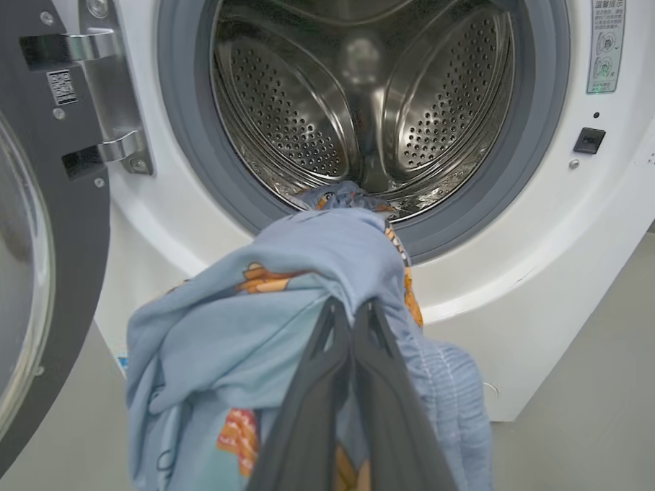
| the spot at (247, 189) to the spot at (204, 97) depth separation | 0.052 m |
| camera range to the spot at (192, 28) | 0.252 m |
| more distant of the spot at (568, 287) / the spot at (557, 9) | the spot at (568, 287) |
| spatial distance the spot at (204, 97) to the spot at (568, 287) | 0.391 m |
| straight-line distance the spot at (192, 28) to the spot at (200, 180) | 0.121 m |
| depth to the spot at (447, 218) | 0.343 m |
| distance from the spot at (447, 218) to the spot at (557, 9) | 0.187 m |
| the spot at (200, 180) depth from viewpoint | 0.324 m |
